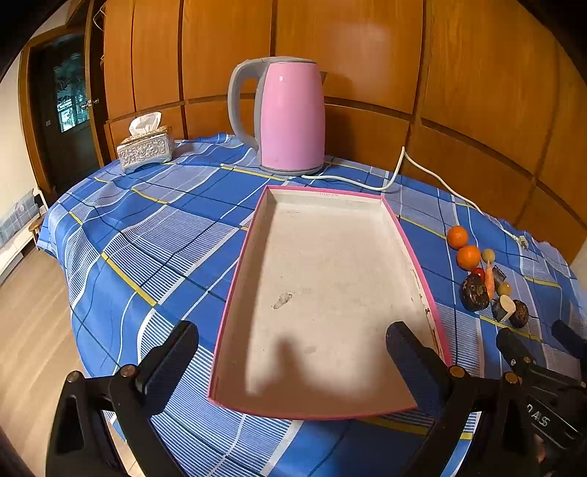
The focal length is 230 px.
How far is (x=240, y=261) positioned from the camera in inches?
8.49

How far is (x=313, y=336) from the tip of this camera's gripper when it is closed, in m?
0.071

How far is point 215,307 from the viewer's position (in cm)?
20.6

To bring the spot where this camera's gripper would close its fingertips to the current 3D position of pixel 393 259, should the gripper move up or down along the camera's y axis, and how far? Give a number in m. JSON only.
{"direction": "up", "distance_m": 0.030}

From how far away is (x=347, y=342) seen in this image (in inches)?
7.23

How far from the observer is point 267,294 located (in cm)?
22.0

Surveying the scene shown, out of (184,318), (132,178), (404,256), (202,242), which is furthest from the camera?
(132,178)

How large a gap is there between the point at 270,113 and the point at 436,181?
0.416 metres

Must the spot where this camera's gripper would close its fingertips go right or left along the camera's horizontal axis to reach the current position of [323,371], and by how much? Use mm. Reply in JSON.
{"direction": "right", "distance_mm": 26}

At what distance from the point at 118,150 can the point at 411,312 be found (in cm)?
75.6

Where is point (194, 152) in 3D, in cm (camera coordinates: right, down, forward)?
(-28.8, -30.7, 57.2)

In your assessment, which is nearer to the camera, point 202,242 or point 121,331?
point 121,331

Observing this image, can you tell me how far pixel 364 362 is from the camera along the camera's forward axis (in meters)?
0.169

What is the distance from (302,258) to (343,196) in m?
0.134

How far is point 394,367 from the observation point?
16.4 cm

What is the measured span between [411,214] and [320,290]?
0.820ft

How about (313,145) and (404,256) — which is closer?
(404,256)

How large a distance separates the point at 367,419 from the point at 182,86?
968mm

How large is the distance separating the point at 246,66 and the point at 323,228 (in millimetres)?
320

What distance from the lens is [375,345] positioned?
0.181 m

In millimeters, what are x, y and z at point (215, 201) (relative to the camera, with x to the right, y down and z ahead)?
(-129, -91, 358)

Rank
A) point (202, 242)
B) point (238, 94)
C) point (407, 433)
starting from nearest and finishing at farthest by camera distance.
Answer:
point (407, 433) → point (202, 242) → point (238, 94)

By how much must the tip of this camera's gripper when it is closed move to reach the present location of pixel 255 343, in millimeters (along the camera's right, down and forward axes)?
(-31, 40, 51)

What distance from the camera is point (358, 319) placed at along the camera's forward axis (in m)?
0.201

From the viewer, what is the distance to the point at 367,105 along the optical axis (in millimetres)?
433

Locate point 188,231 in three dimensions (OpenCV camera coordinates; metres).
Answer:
(-0.149, -0.035, 0.299)

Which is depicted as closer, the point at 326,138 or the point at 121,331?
the point at 121,331
